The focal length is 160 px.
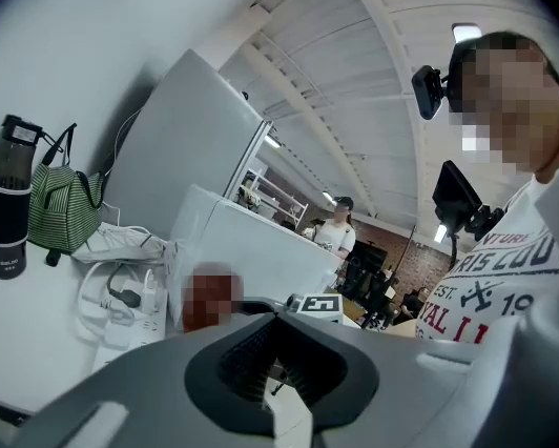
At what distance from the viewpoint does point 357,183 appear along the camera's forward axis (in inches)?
145.08

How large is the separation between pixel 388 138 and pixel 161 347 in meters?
2.963

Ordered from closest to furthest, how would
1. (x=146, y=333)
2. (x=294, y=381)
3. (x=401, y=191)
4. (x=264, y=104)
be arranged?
(x=294, y=381)
(x=146, y=333)
(x=264, y=104)
(x=401, y=191)

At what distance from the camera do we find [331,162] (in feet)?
11.976

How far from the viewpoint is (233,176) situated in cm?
78.7

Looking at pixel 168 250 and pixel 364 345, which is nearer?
pixel 364 345

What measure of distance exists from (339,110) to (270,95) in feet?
3.859

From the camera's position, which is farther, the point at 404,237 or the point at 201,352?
the point at 404,237

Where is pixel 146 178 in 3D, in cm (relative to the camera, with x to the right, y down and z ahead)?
(-50.0, -18.5, 48.7)

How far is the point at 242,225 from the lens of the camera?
0.243m

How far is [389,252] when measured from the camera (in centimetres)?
372.8

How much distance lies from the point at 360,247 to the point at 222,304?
4390 mm

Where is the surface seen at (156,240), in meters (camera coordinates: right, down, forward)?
(-0.451, 0.052, 0.487)

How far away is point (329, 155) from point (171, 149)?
346.8 centimetres

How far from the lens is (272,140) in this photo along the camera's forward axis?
119.77 inches

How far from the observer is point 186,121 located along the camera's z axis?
1.722 feet

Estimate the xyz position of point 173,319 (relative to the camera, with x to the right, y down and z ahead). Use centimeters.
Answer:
(-19.6, 17.4, 22.9)

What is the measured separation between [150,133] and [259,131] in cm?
52.0

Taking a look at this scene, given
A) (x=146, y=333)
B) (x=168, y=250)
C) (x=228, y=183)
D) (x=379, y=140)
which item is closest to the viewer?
(x=146, y=333)

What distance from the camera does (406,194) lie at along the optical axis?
3.053m

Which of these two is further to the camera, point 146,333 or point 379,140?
point 379,140

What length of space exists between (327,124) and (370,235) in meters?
3.191

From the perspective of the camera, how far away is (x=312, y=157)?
3.837 meters
